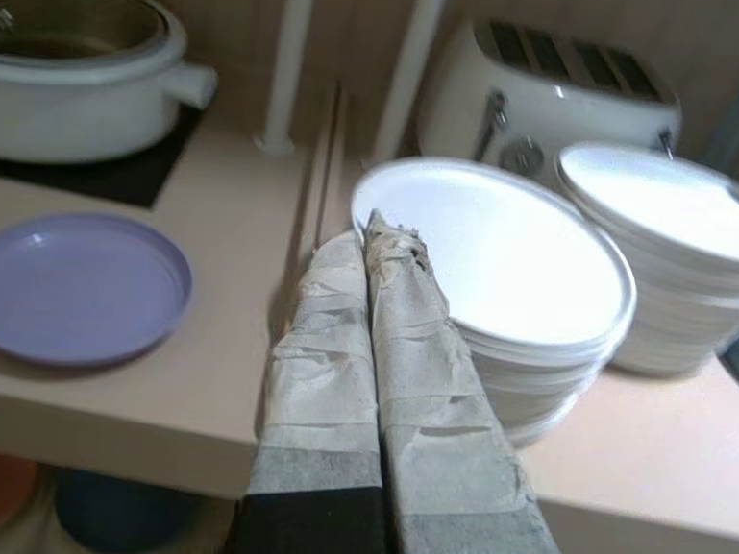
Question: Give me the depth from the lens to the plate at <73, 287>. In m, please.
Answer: 0.530 metres

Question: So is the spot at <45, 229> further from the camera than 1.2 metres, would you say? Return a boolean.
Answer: false

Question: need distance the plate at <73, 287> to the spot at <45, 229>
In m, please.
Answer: 0.079 metres

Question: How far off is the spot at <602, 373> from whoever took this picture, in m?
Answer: 0.628 metres

